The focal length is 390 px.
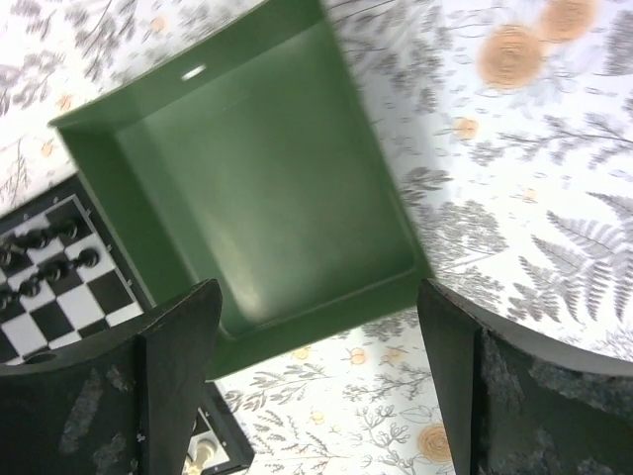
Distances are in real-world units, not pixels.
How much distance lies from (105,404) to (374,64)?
0.855 feet

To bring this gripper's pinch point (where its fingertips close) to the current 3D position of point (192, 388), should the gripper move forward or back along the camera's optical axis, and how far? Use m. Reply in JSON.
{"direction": "back", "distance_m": 0.029}

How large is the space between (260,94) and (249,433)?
0.944ft

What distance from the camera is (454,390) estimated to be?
11.2cm

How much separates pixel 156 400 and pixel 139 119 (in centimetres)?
25.5

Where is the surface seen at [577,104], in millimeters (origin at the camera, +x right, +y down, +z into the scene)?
(174, -93, 260)

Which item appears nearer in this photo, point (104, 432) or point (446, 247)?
point (104, 432)

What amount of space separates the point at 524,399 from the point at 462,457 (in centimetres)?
4.5

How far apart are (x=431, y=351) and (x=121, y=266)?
26.3 centimetres

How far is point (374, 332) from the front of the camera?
312 mm

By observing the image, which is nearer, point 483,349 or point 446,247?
point 483,349

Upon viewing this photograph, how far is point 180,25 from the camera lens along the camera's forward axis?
0.909ft

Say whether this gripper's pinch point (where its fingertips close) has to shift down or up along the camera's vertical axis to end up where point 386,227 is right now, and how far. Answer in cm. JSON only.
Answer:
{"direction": "up", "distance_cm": 3.0}

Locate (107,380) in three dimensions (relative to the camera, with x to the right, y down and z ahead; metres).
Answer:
(-0.041, 0.027, 0.074)

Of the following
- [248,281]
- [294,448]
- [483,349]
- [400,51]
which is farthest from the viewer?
[294,448]

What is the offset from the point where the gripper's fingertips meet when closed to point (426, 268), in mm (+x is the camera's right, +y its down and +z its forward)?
(78, 0, 128)

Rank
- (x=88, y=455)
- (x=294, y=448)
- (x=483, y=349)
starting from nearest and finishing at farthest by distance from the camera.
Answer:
1. (x=88, y=455)
2. (x=483, y=349)
3. (x=294, y=448)

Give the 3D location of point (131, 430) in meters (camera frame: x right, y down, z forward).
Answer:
(-0.041, 0.041, 0.083)

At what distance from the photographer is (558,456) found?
6.6 centimetres

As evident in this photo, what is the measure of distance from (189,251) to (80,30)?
0.602 feet

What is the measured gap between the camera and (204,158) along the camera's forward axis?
29.5cm

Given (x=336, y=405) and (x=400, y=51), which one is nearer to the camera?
(x=400, y=51)

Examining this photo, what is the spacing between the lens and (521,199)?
0.276m

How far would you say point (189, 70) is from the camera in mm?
245

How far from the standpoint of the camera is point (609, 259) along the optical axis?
27.9 centimetres

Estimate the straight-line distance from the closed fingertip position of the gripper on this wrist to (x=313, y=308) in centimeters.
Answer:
16.5

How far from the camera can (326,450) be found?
341mm
